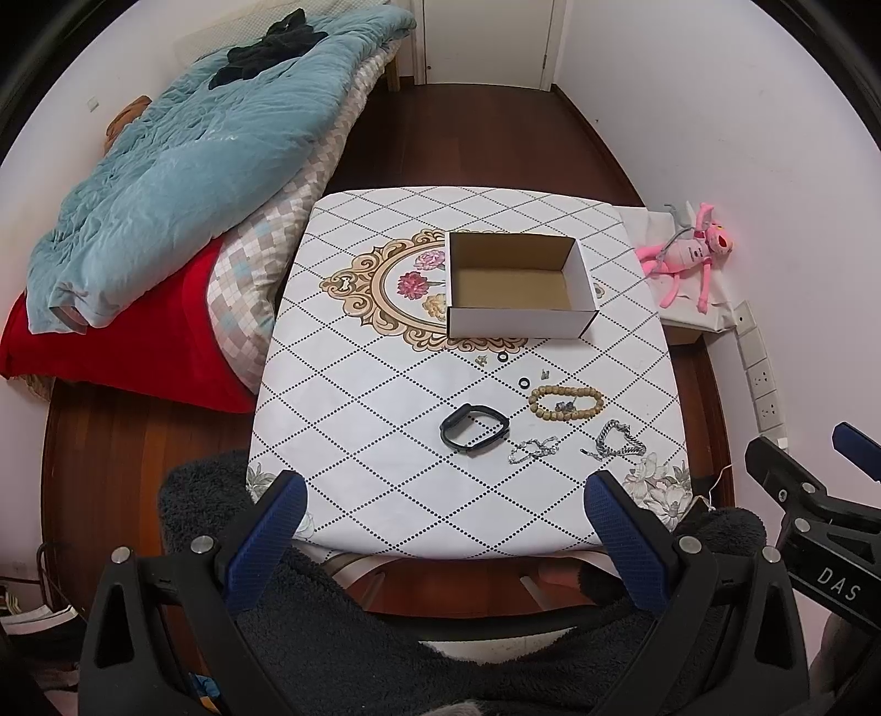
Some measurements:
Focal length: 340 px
Query: If the cardboard box at column 509, row 284 and the black smartwatch were each laid flat in a case, which would need the longer case, the cardboard box at column 509, row 284 or the black smartwatch?
Result: the cardboard box
Query: Is the black smartwatch more likely than the cardboard box at column 509, row 284 to fit entirely within the robot hand?
Result: yes
